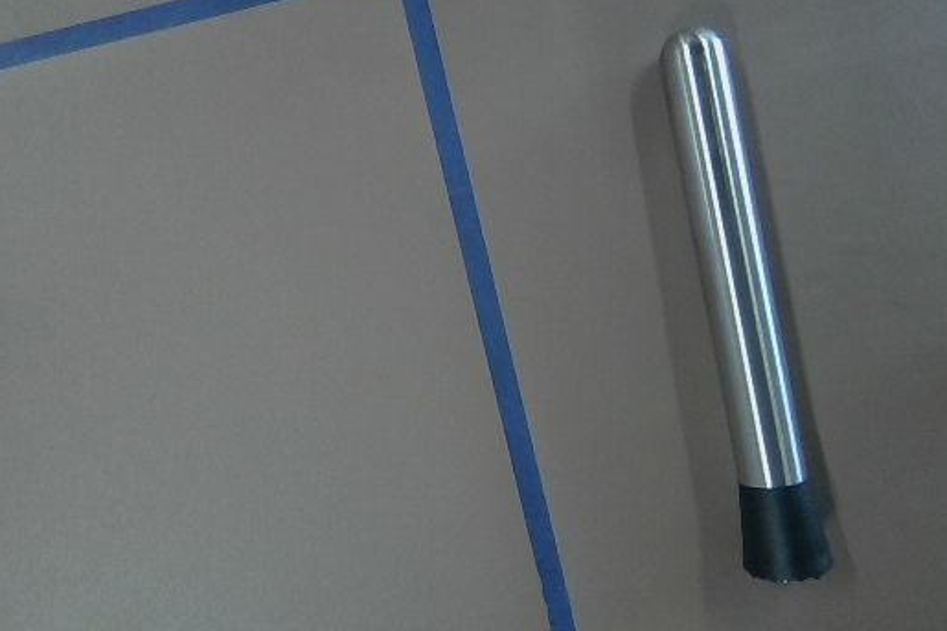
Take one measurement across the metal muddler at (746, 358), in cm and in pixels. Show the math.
Physical span: about 21.1 cm
Opposite edges: (681, 34), (791, 580)
Apparent span = sqrt((791 - 681)^2 + (580 - 34)^2) = 557 px
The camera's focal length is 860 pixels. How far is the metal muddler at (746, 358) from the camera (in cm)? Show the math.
Depth = focal length * physical span / apparent span = 860 * 21.1 / 557 = 32.6 cm
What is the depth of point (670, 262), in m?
0.338
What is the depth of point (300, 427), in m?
0.343
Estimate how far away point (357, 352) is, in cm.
34.1
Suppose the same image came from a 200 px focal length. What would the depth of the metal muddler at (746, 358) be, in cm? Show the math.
Depth = focal length * physical span / apparent span = 200 * 21.1 / 557 = 7.6 cm
